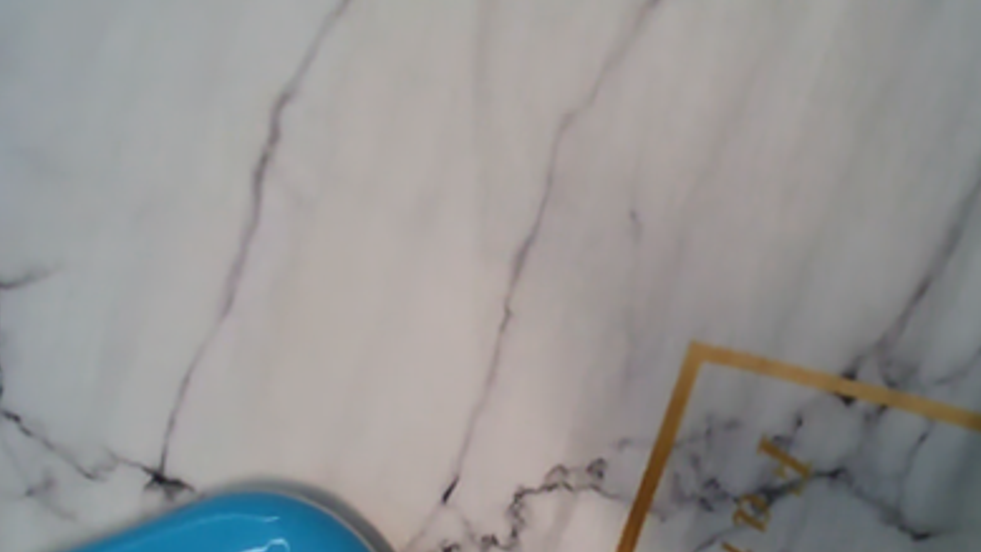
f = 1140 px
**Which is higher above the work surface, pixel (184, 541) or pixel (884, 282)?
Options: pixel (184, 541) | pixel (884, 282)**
pixel (184, 541)

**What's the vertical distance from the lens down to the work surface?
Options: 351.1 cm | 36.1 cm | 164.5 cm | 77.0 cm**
36.1 cm

